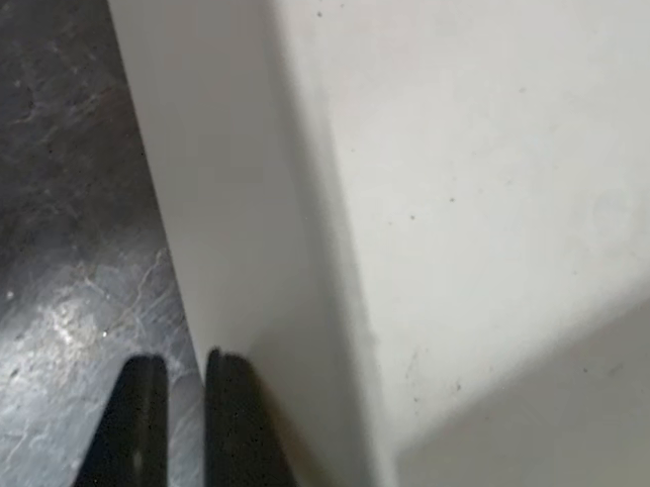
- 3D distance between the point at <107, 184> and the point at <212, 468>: 5.7 centimetres
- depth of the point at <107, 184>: 12.2 centimetres
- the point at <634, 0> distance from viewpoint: 17.0 centimetres
